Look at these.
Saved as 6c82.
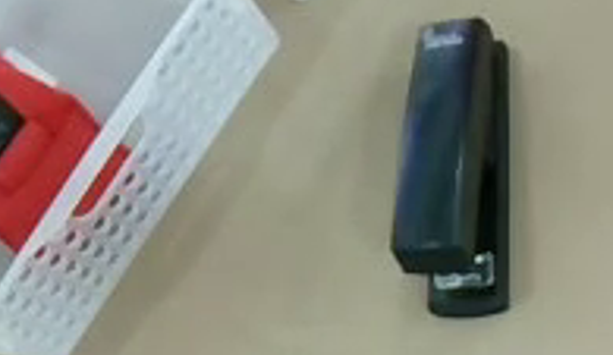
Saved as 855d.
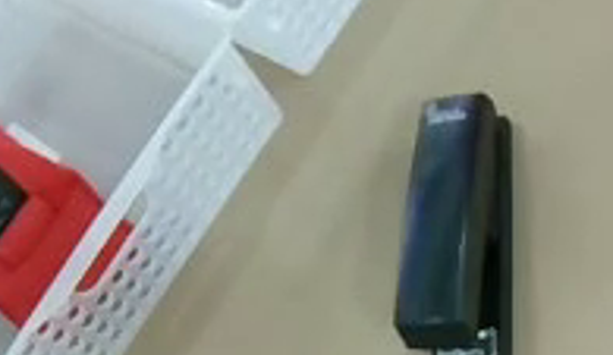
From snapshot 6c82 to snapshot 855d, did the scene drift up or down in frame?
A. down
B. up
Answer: A
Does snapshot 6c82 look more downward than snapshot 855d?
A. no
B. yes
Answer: B
